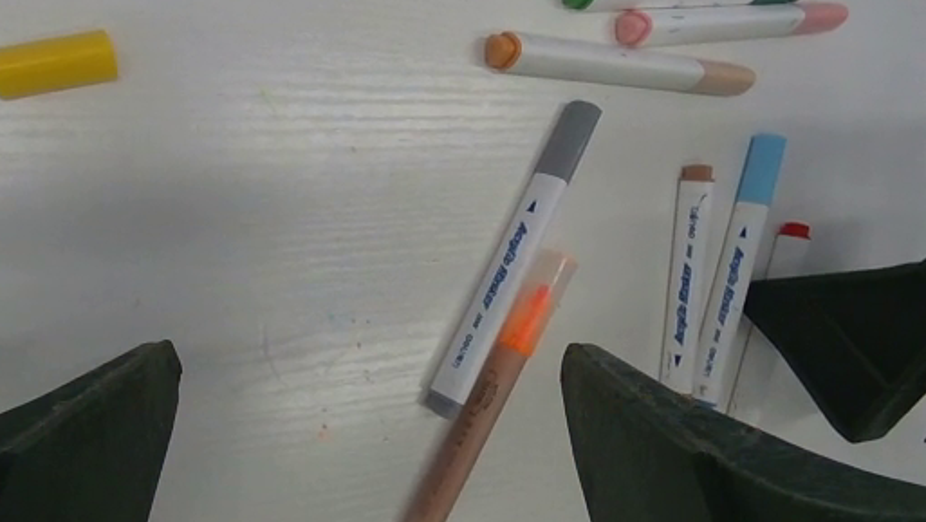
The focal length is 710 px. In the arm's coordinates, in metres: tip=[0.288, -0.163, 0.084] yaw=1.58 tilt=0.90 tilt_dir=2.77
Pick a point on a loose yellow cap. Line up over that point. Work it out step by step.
Loose yellow cap: at (51, 64)
Where the gripper would land: (274, 315)
Offset right in the picture ≈ -0.060 m
Offset up in the picture ≈ 0.069 m
Picture right, in the arm's axes = (cos(yaw), sin(yaw)) = (cos(1.58), sin(1.58)) = (-0.009, 1.000)
Picture up, in the arm's axes = (-sin(yaw), cos(yaw)) = (-1.000, -0.009)
Move = offset right × picture right + offset up × picture up = -0.060 × (-0.009, 1.000) + 0.069 × (-1.000, -0.009) = (-0.068, -0.061) m
New position = tip + move = (0.288, -0.163) + (-0.068, -0.061) = (0.220, -0.224) m
Length of the move = √((-0.068)² + (-0.061)²) = 0.091 m
Lined up already (within 0.02 m)? 0.091 ≥ 0.02, so no
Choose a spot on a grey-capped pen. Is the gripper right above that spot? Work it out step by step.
Grey-capped pen: at (517, 257)
Where the gripper would land: (274, 315)
Offset right in the picture ≈ 0.084 m
Offset up in the picture ≈ 0.016 m
Picture right, in the arm's axes = (cos(yaw), sin(yaw)) = (cos(1.58), sin(1.58)) = (-0.009, 1.000)
Picture up, in the arm's axes = (-sin(yaw), cos(yaw)) = (-1.000, -0.009)
Move = offset right × picture right + offset up × picture up = 0.084 × (-0.009, 1.000) + 0.016 × (-1.000, -0.009) = (-0.017, 0.084) m
New position = tip + move = (0.288, -0.163) + (-0.017, 0.084) = (0.271, -0.079) m
Length of the move = √((-0.017)² + 0.084²) = 0.086 m
Lined up (within 0.02 m)? 0.086 ≥ 0.02, so no
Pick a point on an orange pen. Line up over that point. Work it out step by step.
Orange pen: at (486, 398)
Where the gripper would land: (274, 315)
Offset right in the picture ≈ 0.075 m
Offset up in the picture ≈ -0.034 m
Picture right, in the arm's axes = (cos(yaw), sin(yaw)) = (cos(1.58), sin(1.58)) = (-0.009, 1.000)
Picture up, in the arm's axes = (-sin(yaw), cos(yaw)) = (-1.000, -0.009)
Move = offset right × picture right + offset up × picture up = 0.075 × (-0.009, 1.000) + (-0.034) × (-1.000, -0.009) = (0.033, 0.075) m
New position = tip + move = (0.288, -0.163) + (0.033, 0.075) = (0.321, -0.088) m
Length of the move = √(0.033² + 0.075²) = 0.082 m
Lined up already (within 0.02 m)? 0.082 ≥ 0.02, so no
